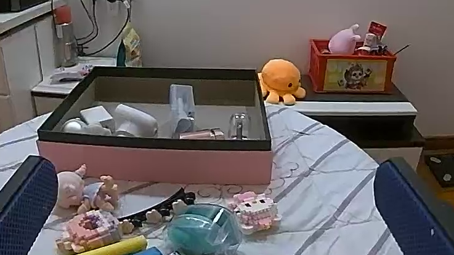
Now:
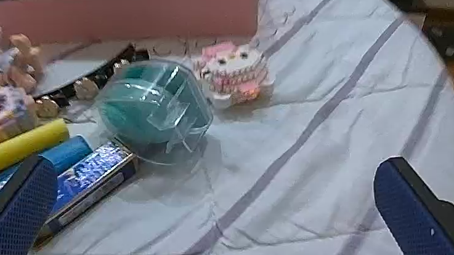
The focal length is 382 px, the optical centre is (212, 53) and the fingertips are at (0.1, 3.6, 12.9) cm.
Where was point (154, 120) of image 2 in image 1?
[208, 240]
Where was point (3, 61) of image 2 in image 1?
[89, 190]
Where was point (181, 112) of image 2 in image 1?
[224, 236]
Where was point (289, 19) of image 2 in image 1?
[294, 173]
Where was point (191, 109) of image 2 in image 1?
[231, 235]
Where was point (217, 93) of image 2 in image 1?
[244, 224]
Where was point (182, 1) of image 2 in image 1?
[219, 161]
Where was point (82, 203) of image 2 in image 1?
out of view
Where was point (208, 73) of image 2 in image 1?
[239, 212]
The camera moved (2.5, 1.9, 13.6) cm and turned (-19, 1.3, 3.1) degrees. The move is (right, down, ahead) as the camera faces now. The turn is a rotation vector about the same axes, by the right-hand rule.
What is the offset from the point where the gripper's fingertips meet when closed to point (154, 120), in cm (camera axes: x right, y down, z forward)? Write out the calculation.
Match in image 1: (208, 240)
Lens distortion: large, but it mostly cancels out here
Corrected for the turn = (208, 240) rotated by (19, -1.3, -3.1) degrees = (206, 101)
Parallax in x = 206 - 154 = 52 px
Pixels from centre = 206 - 212 = -6 px
Depth = (focal length * move right - pixels from centre * move ahead) / parallax = (382 * 2.5 - (-6) * 13.6) / 52 = (955 - (-81.6)) / 52 = 1036.6 / 52 = 19.9 cm
Right of the camera = (x - centre x) * depth / focal length = (154 - 212) * 19.9 / 382 = -3.0 cm
Down from the camera = (y - centre y) * depth / focal length = (120 - 53) * 19.9 / 382 = 3.5 cm
Offset = (right, down, depth) - fingertips = (-3.0, 3.5, 19.9) - (0.1, 3.6, 12.9) = (-3.1, -0.1, 7.0) cm
Would closing now pinch that exact spot? no
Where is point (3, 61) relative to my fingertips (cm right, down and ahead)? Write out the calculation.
Match in image 1: (89, 190)
Lens distortion: too large to triangulate
Depth ~ 25.4 cm
Right of the camera ~ -15.6 cm
Down from the camera ~ 0.6 cm
Offset = (right, down, depth) - fingertips = (-15.6, 0.6, 25.4) - (0.1, 3.6, 12.9) = (-15.7, -3.0, 12.5) cm
Would closing now pinch that exact spot? no
